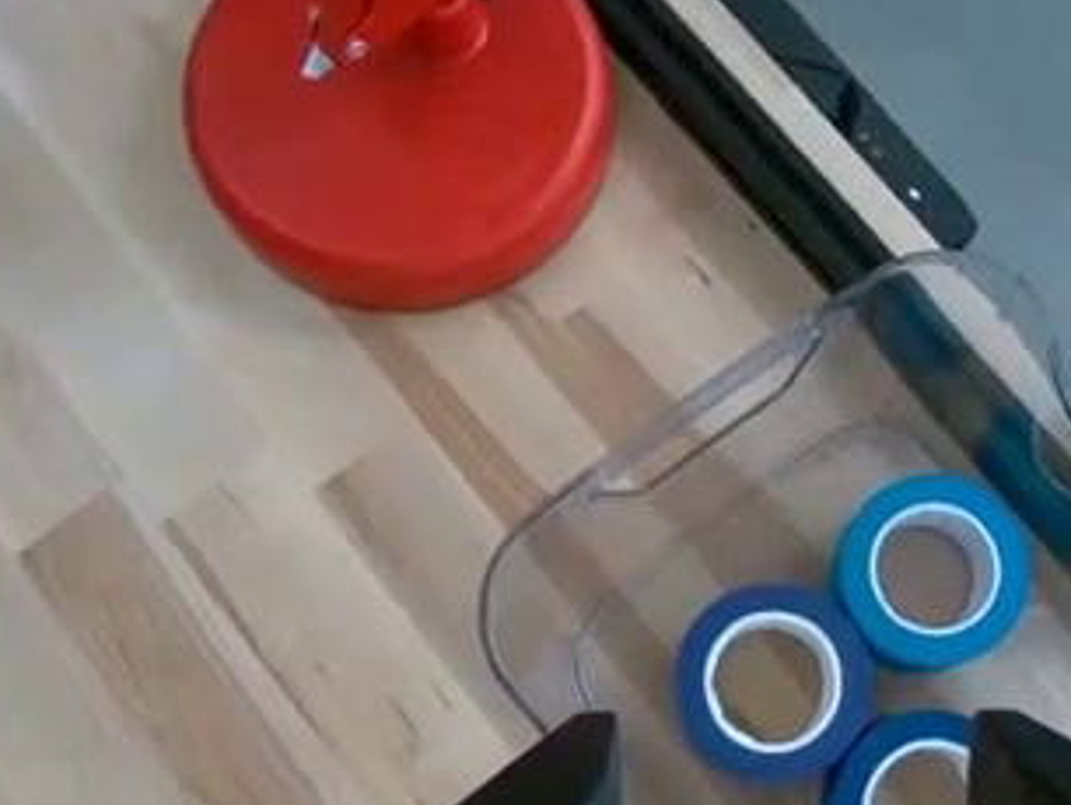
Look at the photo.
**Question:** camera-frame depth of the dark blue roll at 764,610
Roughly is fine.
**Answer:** Somewhere near 35 cm.

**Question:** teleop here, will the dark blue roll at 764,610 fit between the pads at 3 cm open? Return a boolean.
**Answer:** false

